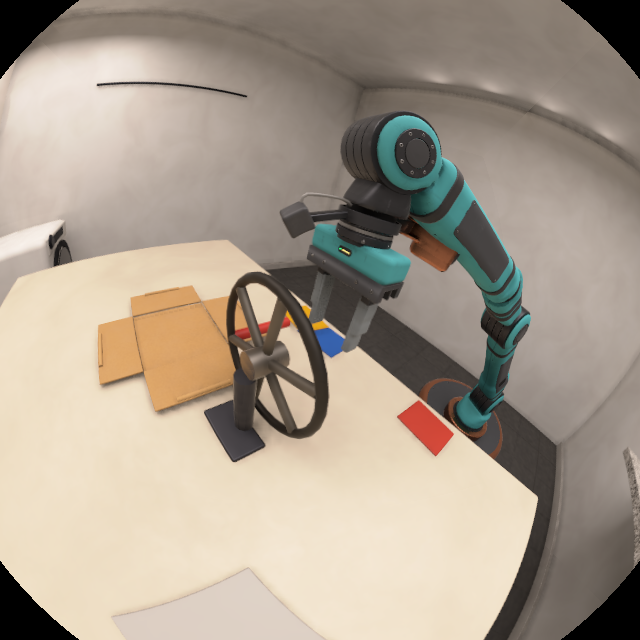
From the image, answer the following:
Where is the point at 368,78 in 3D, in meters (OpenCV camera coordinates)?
(0.565, -2.814, 1.761)

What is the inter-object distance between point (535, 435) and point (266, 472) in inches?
104.92

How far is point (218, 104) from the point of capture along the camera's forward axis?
55.37 inches

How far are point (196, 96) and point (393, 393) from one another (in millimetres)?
2529

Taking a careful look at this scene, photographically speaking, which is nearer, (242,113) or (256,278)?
(256,278)

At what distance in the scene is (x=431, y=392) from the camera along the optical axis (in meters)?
1.141

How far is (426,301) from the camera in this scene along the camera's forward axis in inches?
94.27

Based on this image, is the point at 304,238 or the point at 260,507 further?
the point at 304,238

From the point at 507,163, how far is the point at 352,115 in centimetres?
198.5

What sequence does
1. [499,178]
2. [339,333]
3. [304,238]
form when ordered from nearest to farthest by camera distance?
[339,333] < [499,178] < [304,238]

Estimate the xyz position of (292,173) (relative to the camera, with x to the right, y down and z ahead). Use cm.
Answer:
(-31.3, -166.7, 238.8)

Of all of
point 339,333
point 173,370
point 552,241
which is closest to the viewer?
point 173,370

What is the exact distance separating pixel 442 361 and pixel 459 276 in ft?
2.845

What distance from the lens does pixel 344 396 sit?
0.529 metres

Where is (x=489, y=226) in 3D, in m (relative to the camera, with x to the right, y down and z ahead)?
(0.231, -0.128, 0.256)

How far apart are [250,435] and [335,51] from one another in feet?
9.823

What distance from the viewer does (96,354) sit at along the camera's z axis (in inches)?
15.71

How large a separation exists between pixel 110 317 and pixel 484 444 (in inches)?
62.53

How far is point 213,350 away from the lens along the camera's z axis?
53.1cm

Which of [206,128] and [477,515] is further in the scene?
[206,128]

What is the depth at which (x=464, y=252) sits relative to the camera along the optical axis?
0.910 ft

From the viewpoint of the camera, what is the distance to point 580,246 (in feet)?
3.601

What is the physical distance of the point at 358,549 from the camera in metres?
0.251
